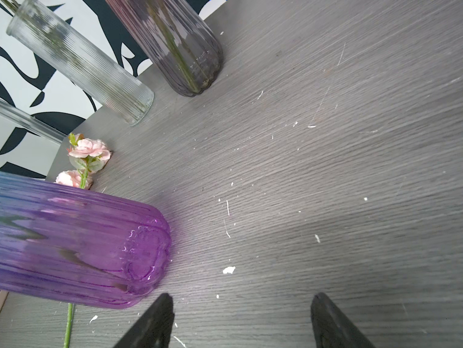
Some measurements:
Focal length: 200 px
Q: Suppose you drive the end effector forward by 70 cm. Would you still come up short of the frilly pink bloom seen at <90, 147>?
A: no
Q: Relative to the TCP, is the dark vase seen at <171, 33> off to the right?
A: no
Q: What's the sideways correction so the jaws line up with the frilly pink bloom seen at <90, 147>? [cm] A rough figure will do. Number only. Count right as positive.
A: -30
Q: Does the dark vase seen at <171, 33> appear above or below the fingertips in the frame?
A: above
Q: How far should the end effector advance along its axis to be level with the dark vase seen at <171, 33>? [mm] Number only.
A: 244
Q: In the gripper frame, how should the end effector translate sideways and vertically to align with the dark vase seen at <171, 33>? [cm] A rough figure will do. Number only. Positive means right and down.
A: (-9, -13)
